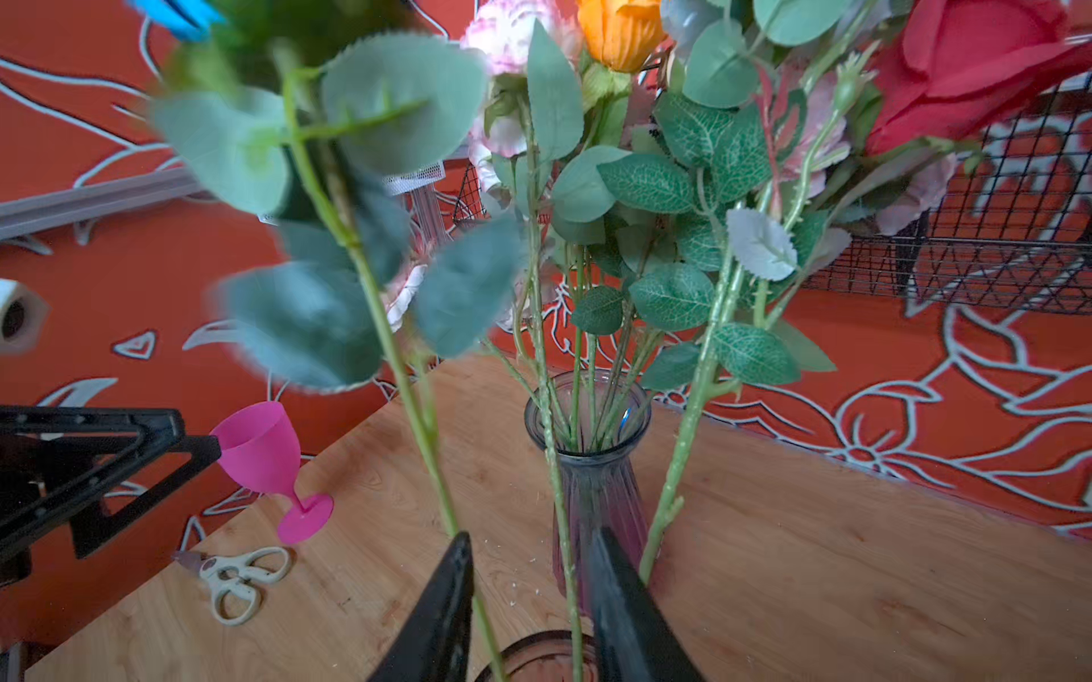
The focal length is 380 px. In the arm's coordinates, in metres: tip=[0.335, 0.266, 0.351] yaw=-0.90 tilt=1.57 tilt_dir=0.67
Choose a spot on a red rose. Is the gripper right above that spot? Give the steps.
Red rose: pixel (976, 55)
Where the gripper would land: below the picture
Gap right in the picture ≈ 0.162 m
Gap up in the picture ≈ 0.086 m
Picture right, in the arm's axes = (cos(yaw), sin(yaw)) = (cos(-0.90), sin(-0.90)) = (0.622, -0.783)
Picture up, in the arm's axes = (-sin(yaw), cos(yaw)) = (0.783, 0.622)
Move = gap right * picture right + gap up * picture up = 0.162 * (0.622, -0.783) + 0.086 * (0.783, 0.622) = (0.168, -0.073) m
Target = tip + move = (0.335, 0.266) + (0.168, -0.073) = (0.503, 0.193) m
Length of the move = sqrt(0.168^2 + (-0.073)^2) = 0.183 m
Lined up (within 0.02 m)? 0.183 >= 0.02, so no
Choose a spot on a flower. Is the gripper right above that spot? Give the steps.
Flower: pixel (502, 26)
Where the gripper would land: below the picture
Gap right in the picture ≈ 0.011 m
Gap up in the picture ≈ 0.160 m
Picture right, in the arm's axes = (cos(yaw), sin(yaw)) = (cos(-0.90), sin(-0.90)) = (0.622, -0.783)
Picture up, in the arm's axes = (-sin(yaw), cos(yaw)) = (0.783, 0.622)
Move = gap right * picture right + gap up * picture up = 0.011 * (0.622, -0.783) + 0.160 * (0.783, 0.622) = (0.132, 0.091) m
Target = tip + move = (0.335, 0.266) + (0.132, 0.091) = (0.467, 0.357) m
Length of the move = sqrt(0.132^2 + 0.091^2) = 0.160 m
Lined up (within 0.02 m)? 0.160 >= 0.02, so no
